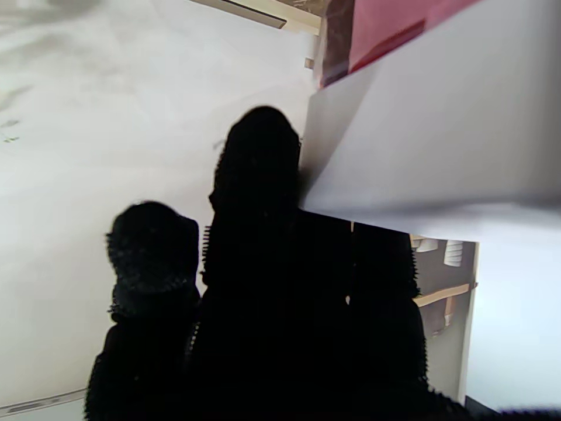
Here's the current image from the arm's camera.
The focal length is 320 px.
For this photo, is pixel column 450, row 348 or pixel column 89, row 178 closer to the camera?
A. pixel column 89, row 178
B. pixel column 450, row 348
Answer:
A
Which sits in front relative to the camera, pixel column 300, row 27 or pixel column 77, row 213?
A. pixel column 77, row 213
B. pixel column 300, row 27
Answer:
A
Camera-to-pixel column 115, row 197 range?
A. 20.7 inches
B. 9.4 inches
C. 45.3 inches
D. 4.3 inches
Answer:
A
